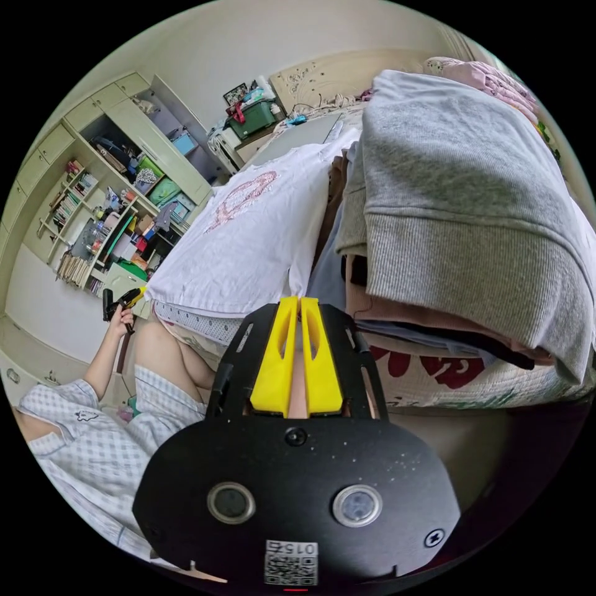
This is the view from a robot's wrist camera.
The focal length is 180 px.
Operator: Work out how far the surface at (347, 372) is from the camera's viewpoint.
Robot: 0.07 m
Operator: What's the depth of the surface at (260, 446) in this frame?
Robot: 0.04 m
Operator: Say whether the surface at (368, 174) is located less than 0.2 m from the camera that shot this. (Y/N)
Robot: Y
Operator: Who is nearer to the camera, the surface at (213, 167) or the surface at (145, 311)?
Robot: the surface at (145, 311)
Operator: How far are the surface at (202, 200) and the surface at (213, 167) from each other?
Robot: 0.68 m
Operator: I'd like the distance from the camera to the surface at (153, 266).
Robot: 1.93 m
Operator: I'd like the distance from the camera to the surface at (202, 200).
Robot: 1.98 m
